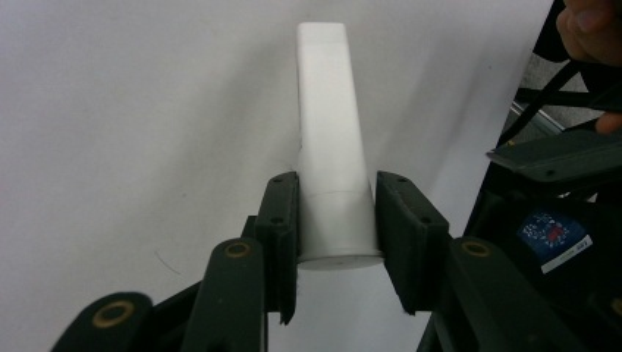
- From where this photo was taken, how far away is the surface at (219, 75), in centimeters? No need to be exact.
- About 17 centimeters.
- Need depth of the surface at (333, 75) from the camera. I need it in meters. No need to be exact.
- About 0.10 meters.
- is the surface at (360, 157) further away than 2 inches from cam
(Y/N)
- Y.
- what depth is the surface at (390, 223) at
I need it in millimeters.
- About 76 millimeters.
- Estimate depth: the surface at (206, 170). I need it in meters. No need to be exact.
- About 0.15 meters.
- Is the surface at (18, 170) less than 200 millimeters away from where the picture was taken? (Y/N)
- Y.
